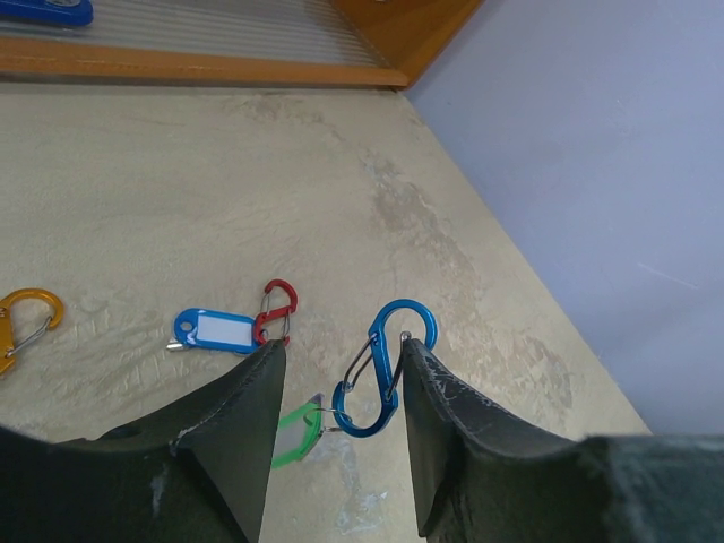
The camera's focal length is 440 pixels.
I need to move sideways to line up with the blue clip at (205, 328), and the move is 8 cm left.
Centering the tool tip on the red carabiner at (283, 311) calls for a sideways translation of 4 cm left.
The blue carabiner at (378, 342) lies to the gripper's right.
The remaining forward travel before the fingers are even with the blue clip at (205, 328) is 6 cm.
